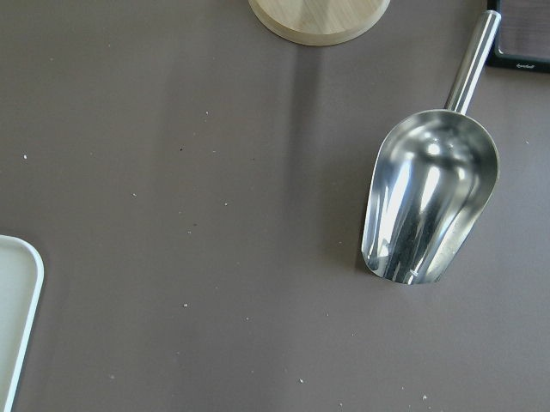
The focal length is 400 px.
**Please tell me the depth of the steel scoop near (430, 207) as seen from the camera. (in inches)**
Looks like 13.2 in.

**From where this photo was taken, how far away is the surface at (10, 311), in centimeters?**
It's about 34.9 cm away.

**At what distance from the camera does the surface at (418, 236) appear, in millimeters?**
Its depth is about 334 mm.

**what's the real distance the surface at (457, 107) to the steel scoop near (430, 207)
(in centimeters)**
~8.5 cm

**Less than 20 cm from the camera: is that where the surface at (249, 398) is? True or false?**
false

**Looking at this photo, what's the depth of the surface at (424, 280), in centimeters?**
It's about 32.8 cm away.

